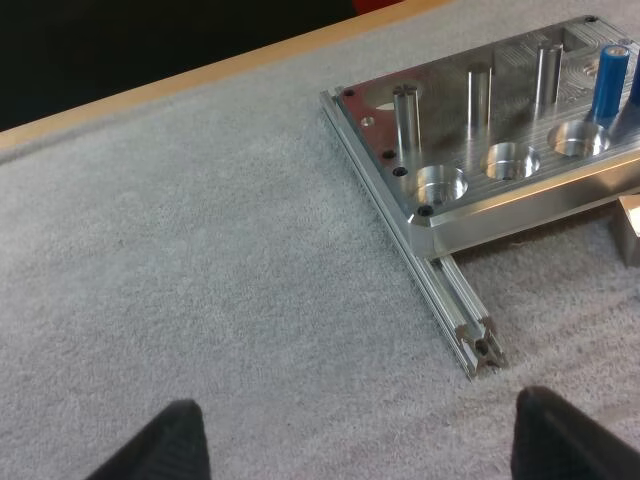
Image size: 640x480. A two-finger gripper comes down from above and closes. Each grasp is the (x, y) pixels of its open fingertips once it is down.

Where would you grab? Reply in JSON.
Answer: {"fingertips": [[528, 78], [565, 87]]}

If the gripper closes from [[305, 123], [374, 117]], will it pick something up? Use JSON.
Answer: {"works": false, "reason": "misses"}

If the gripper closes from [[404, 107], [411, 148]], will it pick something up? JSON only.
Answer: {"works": true}

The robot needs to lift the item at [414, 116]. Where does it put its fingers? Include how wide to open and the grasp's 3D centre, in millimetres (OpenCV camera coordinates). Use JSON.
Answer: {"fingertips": [[381, 130], [434, 124]], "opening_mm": 38, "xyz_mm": [54, -89, 440]}

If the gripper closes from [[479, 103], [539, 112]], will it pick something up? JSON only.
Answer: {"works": false, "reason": "finger_hits_object"}

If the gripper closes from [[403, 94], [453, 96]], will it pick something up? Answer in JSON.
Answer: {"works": false, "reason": "misses"}

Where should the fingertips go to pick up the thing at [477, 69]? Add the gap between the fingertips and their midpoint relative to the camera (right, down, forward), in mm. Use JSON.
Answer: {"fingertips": [[451, 107], [505, 104]], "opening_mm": 37, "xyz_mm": [106, -105, 444]}

